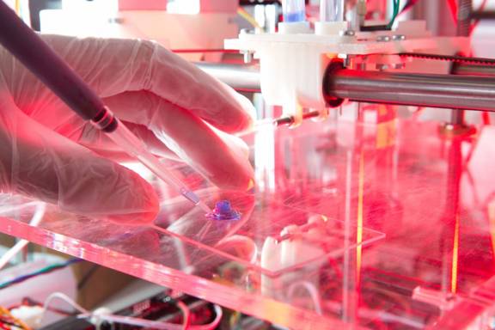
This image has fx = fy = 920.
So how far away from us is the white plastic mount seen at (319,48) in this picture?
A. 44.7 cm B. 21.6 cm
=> A. 44.7 cm
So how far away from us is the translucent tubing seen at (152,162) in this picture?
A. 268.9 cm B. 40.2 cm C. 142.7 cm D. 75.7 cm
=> B. 40.2 cm
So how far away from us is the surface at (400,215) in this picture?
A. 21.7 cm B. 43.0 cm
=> B. 43.0 cm
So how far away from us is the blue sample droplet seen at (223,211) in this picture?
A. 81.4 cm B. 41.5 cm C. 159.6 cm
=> B. 41.5 cm
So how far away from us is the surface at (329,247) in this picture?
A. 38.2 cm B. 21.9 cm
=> A. 38.2 cm
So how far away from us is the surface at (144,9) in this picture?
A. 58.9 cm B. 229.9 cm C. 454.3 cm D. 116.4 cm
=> A. 58.9 cm
